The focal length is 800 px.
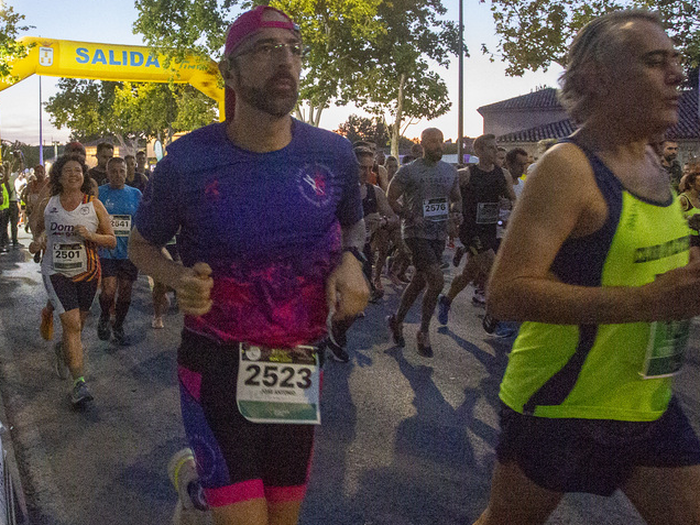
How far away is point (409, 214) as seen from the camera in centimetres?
814

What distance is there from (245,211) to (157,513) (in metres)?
2.30

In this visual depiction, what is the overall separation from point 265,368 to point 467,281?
19.9 ft

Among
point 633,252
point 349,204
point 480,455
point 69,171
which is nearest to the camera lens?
point 633,252

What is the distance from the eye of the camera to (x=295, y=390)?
233 cm

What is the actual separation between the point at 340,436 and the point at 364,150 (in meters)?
4.78

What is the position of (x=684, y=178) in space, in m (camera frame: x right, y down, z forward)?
(3.22, -0.81, 7.69)

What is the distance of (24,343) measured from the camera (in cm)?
829

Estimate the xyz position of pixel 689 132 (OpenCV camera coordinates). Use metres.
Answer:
(17.61, -6.72, 41.43)

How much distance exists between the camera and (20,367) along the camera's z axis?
23.8ft

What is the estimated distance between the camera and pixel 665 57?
84.1 inches

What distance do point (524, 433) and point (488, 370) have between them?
488cm

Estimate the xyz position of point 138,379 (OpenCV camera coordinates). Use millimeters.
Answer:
(-1783, 984, 6739)

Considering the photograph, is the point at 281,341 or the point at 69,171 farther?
the point at 69,171

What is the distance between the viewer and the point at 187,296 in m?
2.14

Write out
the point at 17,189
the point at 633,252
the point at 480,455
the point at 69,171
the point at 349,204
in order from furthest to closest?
1. the point at 17,189
2. the point at 69,171
3. the point at 480,455
4. the point at 349,204
5. the point at 633,252

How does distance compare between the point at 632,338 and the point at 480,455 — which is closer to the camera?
the point at 632,338

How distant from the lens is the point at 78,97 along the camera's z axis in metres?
60.2

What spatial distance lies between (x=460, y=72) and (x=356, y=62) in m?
7.43

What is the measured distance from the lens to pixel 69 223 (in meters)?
6.36

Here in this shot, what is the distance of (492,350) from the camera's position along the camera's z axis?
7.73 meters

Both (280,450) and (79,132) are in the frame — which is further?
(79,132)

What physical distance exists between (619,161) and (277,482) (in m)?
1.32
